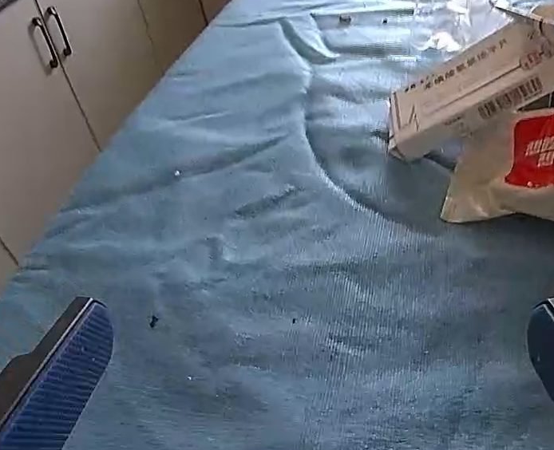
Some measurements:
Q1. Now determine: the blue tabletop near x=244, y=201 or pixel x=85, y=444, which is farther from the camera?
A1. blue tabletop near x=244, y=201

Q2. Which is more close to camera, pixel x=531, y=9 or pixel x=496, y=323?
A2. pixel x=496, y=323

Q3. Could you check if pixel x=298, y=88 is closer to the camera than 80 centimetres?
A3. Yes.

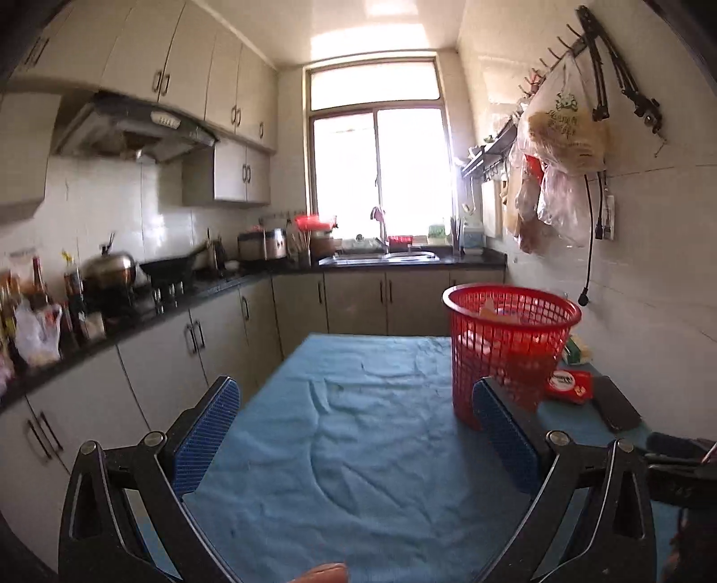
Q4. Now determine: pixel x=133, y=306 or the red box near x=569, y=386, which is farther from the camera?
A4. pixel x=133, y=306

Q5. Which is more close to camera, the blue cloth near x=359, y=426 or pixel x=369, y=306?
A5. blue cloth near x=359, y=426

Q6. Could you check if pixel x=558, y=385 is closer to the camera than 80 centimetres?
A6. Yes.

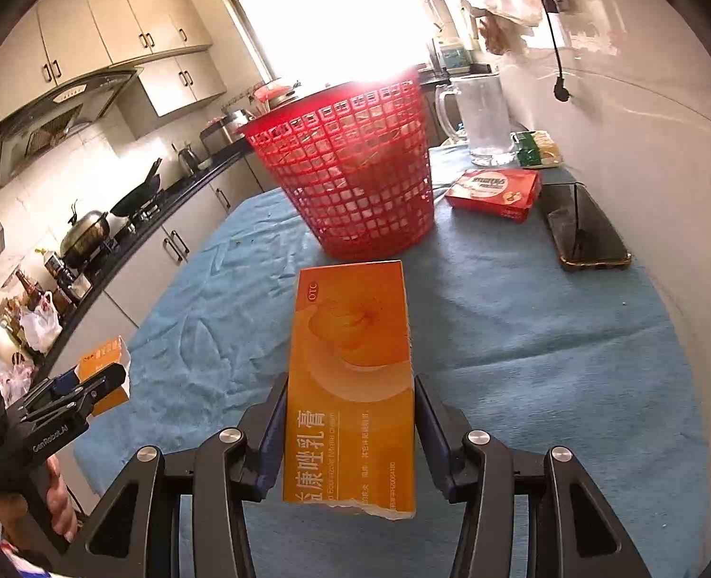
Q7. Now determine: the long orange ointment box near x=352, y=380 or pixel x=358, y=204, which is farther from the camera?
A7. pixel x=358, y=204

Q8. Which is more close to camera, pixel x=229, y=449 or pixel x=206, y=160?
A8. pixel x=229, y=449

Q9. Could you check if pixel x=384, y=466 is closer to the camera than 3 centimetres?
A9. No.

